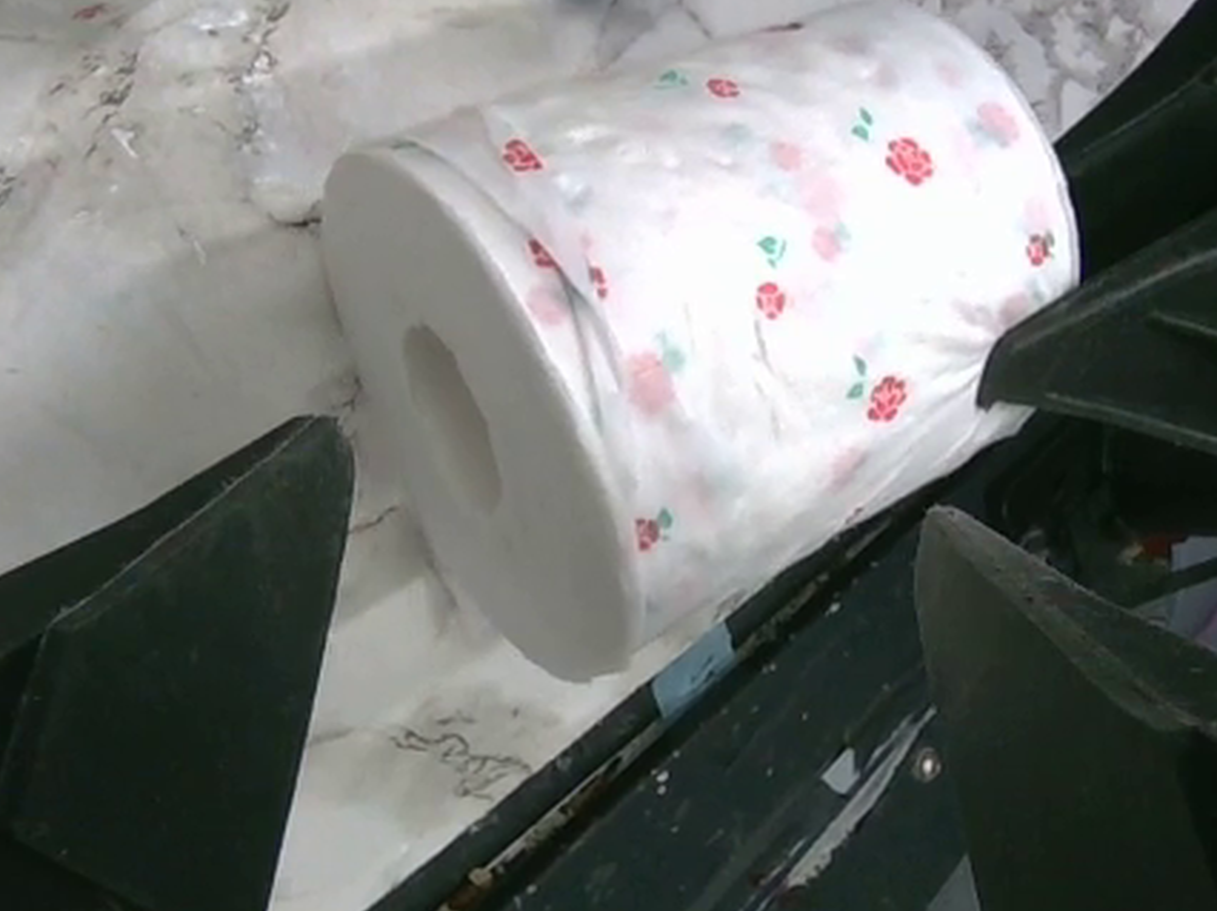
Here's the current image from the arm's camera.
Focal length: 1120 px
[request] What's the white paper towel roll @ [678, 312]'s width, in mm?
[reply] Roughly 91 millimetres
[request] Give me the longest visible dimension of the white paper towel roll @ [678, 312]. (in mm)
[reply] Roughly 142 millimetres
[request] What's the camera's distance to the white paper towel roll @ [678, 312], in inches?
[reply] Roughly 6.8 inches
